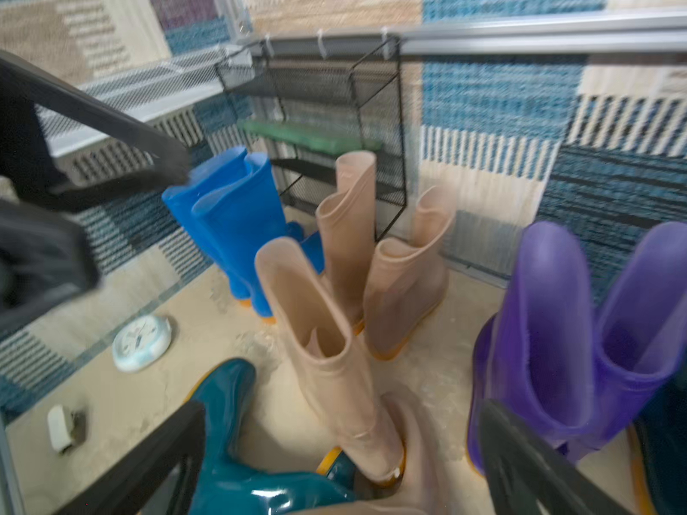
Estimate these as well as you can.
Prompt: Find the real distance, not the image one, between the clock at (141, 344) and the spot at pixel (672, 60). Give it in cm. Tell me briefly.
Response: About 85.4 cm apart.

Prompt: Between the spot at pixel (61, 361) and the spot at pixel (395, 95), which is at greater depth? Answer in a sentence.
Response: It would be the spot at pixel (61, 361).

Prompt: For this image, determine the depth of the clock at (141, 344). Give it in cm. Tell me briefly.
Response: Roughly 55.3 cm from the viewpoint.

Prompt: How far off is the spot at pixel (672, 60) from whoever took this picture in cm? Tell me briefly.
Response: Close to 30.9 cm.

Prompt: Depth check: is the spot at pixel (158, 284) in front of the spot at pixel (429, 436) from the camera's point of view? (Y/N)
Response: N

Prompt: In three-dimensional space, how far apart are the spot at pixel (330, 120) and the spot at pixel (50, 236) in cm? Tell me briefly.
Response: Just about 62.6 cm.

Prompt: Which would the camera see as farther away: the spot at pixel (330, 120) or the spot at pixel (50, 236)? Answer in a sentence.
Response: I think the spot at pixel (330, 120).

